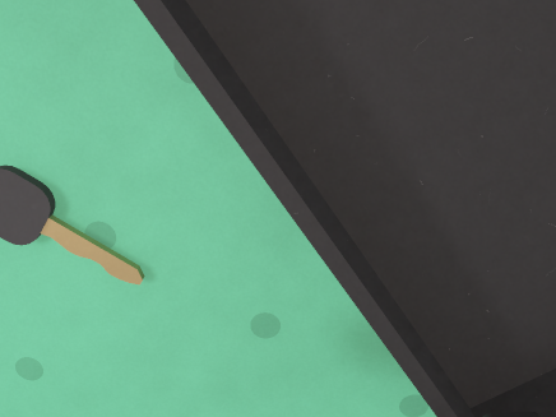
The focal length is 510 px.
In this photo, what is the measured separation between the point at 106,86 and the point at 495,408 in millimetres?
147

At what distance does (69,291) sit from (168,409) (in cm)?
5.3

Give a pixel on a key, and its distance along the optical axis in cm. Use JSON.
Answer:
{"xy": [35, 217], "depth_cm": 14.0}

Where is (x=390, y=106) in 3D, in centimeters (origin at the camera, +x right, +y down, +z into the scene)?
(2.8, -2.6, 13.0)

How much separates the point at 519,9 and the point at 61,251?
137 mm

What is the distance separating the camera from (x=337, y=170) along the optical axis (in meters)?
0.136

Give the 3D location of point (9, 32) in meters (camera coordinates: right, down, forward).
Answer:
(-0.068, -0.045, 0.126)

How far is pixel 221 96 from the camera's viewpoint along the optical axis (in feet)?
0.328

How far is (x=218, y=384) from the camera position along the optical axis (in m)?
0.165

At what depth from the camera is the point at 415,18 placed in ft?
0.401

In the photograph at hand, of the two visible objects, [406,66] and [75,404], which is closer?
[406,66]

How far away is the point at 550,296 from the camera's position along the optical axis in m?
0.149

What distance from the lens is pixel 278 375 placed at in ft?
0.537

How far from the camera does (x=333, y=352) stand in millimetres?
160

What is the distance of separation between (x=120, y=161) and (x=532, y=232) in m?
0.114

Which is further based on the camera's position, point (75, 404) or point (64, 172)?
point (75, 404)

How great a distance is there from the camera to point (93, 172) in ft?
0.457
